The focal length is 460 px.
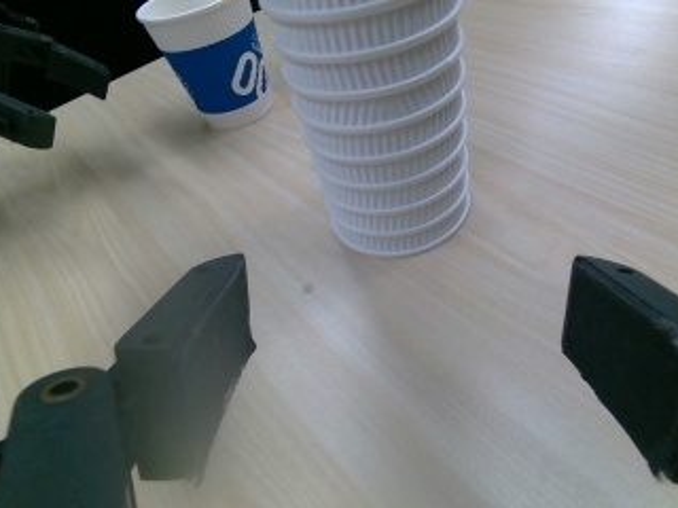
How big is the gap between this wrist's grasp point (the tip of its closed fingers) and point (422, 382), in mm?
90

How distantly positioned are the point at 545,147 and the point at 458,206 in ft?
0.288

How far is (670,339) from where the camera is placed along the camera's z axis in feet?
0.218

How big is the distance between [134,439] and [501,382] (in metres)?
0.145

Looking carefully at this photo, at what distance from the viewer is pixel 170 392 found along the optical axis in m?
0.069

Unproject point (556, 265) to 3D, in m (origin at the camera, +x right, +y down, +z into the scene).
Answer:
(0.103, 0.006, 0.212)

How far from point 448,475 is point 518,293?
0.087m

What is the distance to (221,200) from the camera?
0.307m

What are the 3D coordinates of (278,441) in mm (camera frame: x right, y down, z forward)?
(-24, 74, 184)

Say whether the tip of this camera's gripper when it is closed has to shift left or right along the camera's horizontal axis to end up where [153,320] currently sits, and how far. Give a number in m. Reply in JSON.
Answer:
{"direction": "left", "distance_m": 0.045}

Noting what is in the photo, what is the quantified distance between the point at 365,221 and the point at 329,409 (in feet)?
0.294

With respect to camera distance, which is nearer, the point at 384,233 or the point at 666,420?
the point at 666,420

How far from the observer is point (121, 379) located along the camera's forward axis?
2.72 inches

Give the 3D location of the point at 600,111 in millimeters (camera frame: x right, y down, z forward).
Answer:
(167, -91, 283)

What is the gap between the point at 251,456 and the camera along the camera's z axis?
0.182m

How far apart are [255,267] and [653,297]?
20.6cm

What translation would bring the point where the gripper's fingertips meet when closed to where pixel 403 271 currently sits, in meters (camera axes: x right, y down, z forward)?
(0.017, 0.003, 0.118)

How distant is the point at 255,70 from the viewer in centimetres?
35.2

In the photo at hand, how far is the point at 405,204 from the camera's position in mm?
213

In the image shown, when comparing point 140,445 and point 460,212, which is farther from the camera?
point 460,212

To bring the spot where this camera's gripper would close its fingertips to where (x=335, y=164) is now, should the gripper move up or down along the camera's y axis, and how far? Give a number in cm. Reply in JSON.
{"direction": "up", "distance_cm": 4.7}

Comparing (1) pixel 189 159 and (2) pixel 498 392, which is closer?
(2) pixel 498 392

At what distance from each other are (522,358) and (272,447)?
106mm

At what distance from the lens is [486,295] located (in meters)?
0.209

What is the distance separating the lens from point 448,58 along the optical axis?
17.8 cm

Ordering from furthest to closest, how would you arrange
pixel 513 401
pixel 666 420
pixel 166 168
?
1. pixel 166 168
2. pixel 513 401
3. pixel 666 420

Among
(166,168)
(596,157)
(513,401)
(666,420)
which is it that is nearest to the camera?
(666,420)
